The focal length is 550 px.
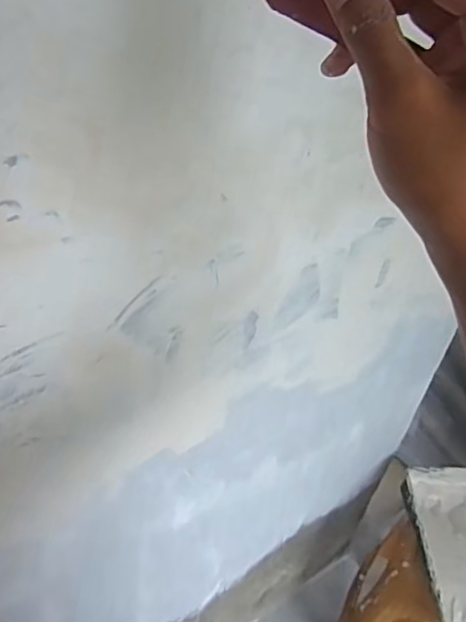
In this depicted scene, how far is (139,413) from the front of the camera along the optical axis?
607 mm

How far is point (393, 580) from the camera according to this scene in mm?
1234

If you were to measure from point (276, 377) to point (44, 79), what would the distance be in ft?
1.701

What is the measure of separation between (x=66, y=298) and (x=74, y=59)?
196 millimetres

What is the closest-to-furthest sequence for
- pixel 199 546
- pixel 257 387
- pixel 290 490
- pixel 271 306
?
1. pixel 271 306
2. pixel 257 387
3. pixel 199 546
4. pixel 290 490

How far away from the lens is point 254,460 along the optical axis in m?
0.887

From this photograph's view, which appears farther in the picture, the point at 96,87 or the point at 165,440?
the point at 165,440

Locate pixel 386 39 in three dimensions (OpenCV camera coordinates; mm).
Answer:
(57, -102, 201)

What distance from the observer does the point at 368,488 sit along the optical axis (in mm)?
1360

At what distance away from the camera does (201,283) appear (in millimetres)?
546

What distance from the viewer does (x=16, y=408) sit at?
0.487 meters

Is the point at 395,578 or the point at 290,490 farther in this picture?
the point at 395,578

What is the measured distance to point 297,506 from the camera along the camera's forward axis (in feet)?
3.817

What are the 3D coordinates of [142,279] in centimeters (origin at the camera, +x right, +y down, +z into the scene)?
(-8.3, -2.9, 48.8)

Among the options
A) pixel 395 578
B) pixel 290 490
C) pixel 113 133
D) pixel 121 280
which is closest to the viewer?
pixel 113 133

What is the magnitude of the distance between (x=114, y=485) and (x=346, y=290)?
1.226 ft

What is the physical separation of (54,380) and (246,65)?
32.0cm

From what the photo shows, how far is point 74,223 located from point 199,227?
131mm

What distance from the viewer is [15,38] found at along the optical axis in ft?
0.967

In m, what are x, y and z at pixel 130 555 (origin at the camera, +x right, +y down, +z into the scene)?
(-0.149, 0.339, 0.807)

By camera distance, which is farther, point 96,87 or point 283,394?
point 283,394

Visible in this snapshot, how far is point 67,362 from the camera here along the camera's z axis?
492 millimetres

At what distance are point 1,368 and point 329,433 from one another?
685mm
